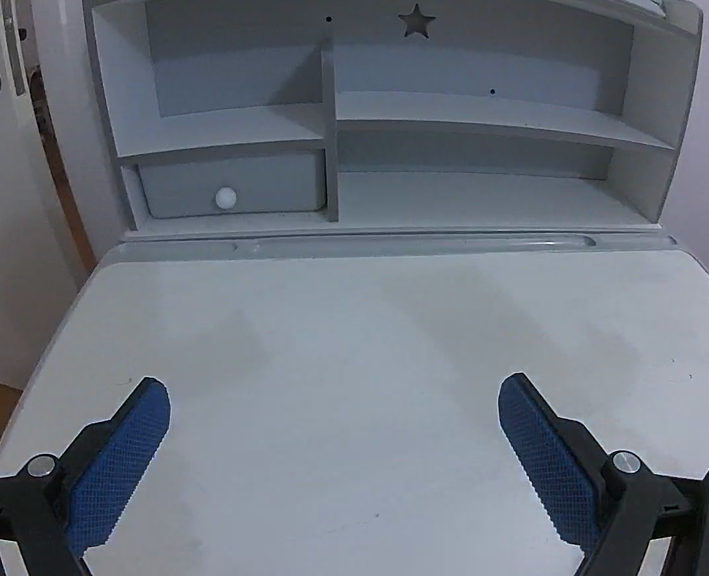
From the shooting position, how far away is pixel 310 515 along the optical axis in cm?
21.0

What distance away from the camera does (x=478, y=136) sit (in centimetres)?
53.4

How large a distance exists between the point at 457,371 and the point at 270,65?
0.422 meters

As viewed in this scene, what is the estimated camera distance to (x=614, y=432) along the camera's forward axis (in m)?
0.242

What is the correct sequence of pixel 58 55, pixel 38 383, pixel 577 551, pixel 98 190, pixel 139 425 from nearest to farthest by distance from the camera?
pixel 139 425, pixel 577 551, pixel 38 383, pixel 58 55, pixel 98 190

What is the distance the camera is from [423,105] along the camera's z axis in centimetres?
43.4

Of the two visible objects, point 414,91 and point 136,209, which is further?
point 414,91

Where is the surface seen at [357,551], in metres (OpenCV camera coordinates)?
(0.004, 0.147, 0.194)

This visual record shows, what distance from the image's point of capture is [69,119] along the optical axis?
48.5cm

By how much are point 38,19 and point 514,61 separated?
2.285 feet

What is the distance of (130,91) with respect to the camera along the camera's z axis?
0.388 meters

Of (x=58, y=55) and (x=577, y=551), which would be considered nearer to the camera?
(x=577, y=551)

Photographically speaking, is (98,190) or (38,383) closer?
(38,383)

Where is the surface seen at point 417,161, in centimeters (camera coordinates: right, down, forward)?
(9.1, -17.8, 55.5)

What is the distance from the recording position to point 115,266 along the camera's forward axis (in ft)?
1.272

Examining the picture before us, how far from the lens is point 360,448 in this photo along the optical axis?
24.7 centimetres

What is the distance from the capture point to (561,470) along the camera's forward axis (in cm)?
7.6

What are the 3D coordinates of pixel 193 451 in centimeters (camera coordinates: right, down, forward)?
(-10.3, 10.8, 23.7)

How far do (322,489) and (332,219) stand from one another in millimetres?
299

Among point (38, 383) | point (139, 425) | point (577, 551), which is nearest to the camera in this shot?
point (139, 425)

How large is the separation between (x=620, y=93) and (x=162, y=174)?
66.1cm

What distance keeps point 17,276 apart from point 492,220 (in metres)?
0.816

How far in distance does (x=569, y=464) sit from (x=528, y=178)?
1.893 feet
